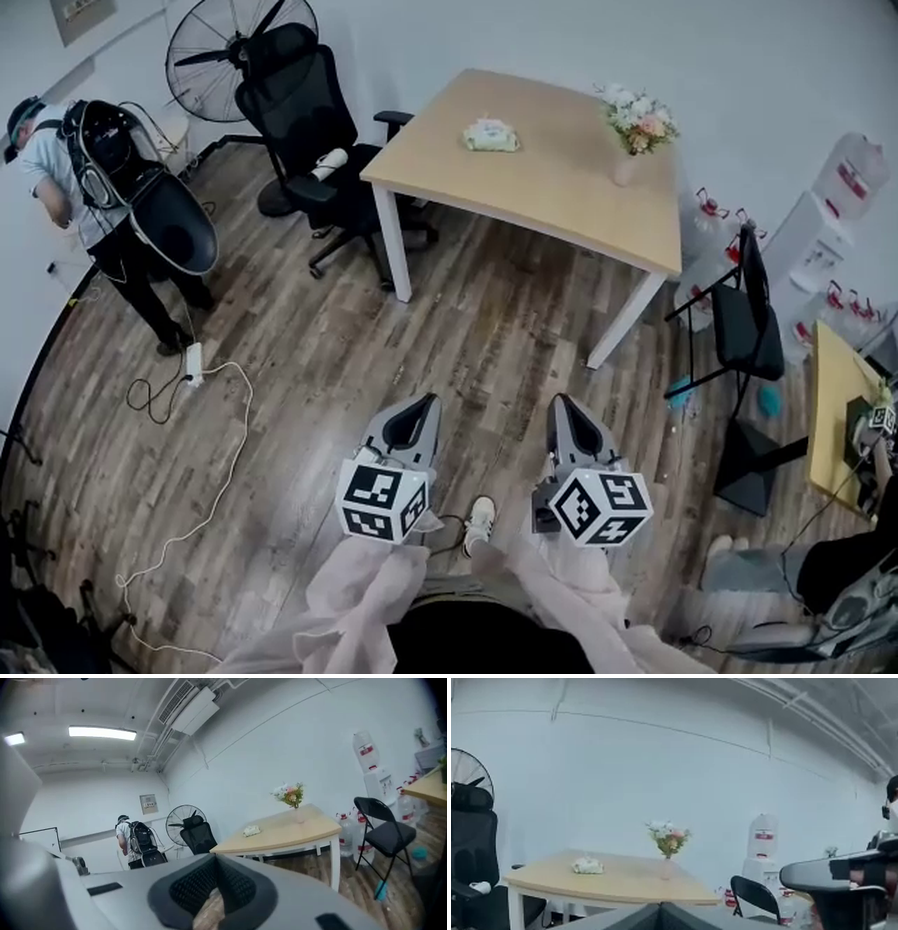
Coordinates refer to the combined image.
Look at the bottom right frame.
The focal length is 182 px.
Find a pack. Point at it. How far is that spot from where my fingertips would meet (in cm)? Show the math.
Where the fingertips would meet: at (673, 902), depth ≈ 11.0 cm
Pack: at (588, 865), depth ≈ 92.7 cm
Ahead = object depth − fingertip depth = 92.7 − 11.0 = 81.7 cm
Right of the fingertips ≈ -39.4 cm
Down from the fingertips ≈ 19.5 cm
Straight-line distance = √(ahead² + right² + down²) = √(81.7² + (-39.4)² + 19.5²) = 92.8 cm
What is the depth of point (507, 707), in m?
1.487
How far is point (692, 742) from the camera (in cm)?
187.9
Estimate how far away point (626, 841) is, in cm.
169.4
